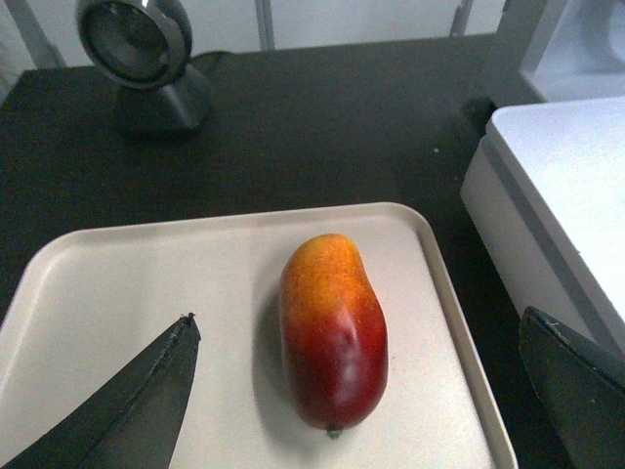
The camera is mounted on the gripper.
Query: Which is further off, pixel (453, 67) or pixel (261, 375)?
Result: Pixel (453, 67)
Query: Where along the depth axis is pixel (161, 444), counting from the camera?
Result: 3.2 inches
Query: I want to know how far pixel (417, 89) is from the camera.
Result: 17.7 inches
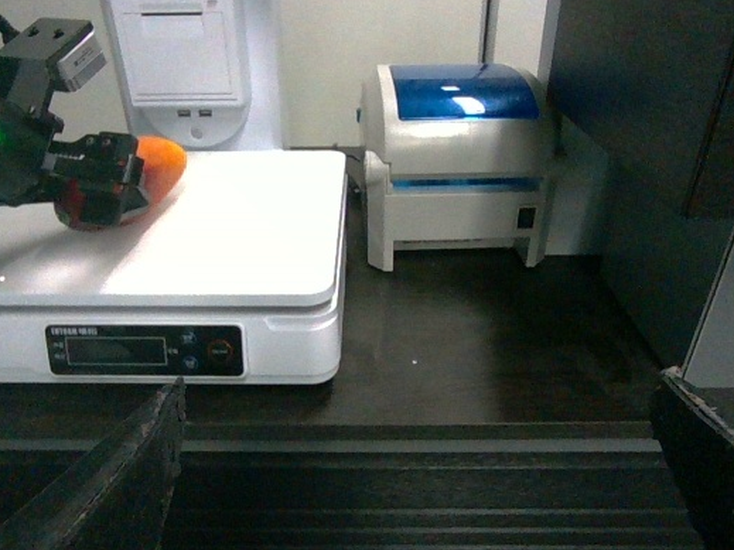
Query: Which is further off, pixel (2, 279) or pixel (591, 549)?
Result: Pixel (591, 549)
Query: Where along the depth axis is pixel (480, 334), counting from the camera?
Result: 18.8 inches
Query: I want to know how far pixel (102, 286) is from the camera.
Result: 14.6 inches
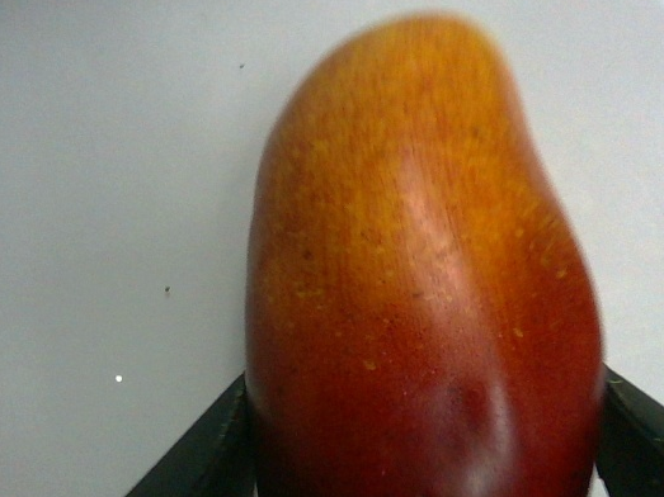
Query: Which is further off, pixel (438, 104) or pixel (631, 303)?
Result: Pixel (631, 303)
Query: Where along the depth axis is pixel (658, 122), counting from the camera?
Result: 5.4 inches
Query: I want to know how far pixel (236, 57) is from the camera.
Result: 5.9 inches
